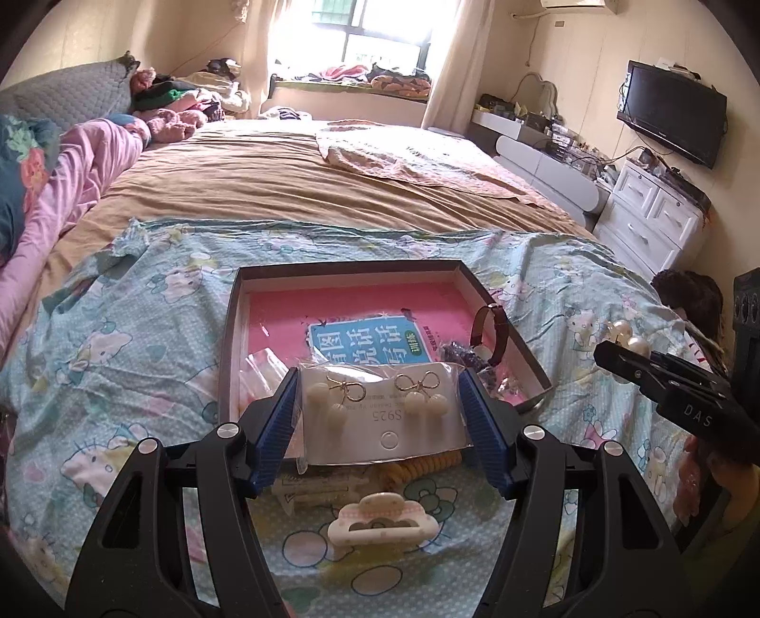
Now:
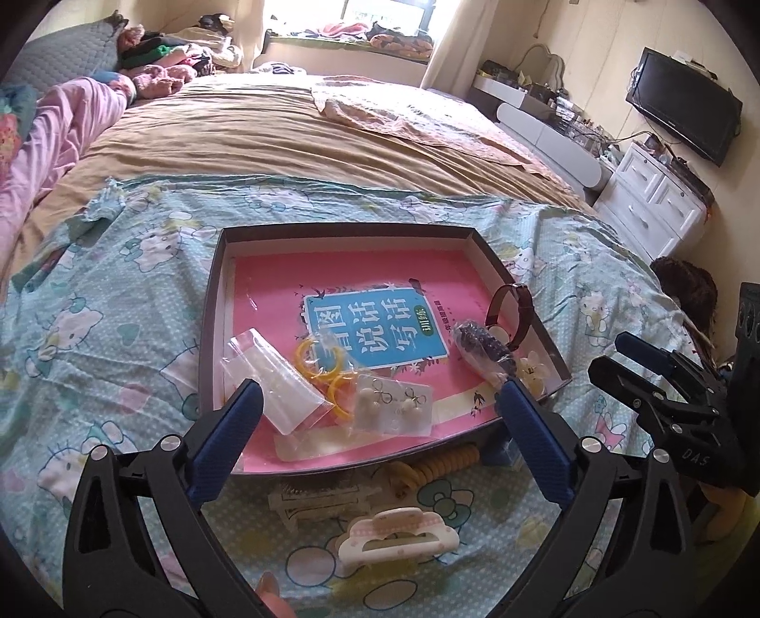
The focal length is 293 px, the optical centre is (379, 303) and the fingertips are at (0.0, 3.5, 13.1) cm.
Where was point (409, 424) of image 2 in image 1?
[396, 428]
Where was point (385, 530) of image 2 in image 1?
[370, 514]
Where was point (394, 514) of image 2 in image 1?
[378, 498]
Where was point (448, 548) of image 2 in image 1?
[427, 535]
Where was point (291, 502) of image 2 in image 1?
[290, 487]
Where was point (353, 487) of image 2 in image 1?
[344, 477]
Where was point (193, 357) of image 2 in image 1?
[213, 373]
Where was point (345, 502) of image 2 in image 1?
[337, 490]
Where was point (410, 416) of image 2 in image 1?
[399, 423]
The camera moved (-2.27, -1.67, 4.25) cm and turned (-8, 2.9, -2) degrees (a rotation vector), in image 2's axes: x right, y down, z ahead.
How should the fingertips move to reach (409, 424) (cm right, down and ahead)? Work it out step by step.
In image 1: (396, 428)
Lens distortion: small
Without the rotation = (396, 428) rotated by (8, -2.9, 2) degrees = (377, 382)
Parallax in y = 382 − 424 = -42 px
Pixels from centre = 382 − 303 = 79 px
Depth = (focal length × move down − pixels from centre × move ahead) / parallax = (293 × (-1.67) − 79 × 4.25) / (-42) = (-489.31 − 335.75) / (-42) = -825.06 / (-42) = 19.6 cm
Right of the camera ≈ 2.1 cm
Down from the camera ≈ 8.7 cm
From the fingertips = (right, down, depth) − fingertips = (2.1, 8.7, 19.6) − (0.0, 3.5, 13.1) = (2.1, 5.2, 6.5) cm
Is that point where the fingertips would close? no
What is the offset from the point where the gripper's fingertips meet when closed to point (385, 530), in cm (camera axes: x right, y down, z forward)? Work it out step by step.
In image 1: (370, 514)
Lens distortion: too large to triangulate
Depth by eye ≈ 13.7 cm
Right of the camera ≈ 0.3 cm
Down from the camera ≈ 13.6 cm
From the fingertips = (right, down, depth) − fingertips = (0.3, 13.6, 13.7) − (0.0, 3.5, 13.1) = (0.3, 10.1, 0.6) cm
Is that point where the fingertips would close? no
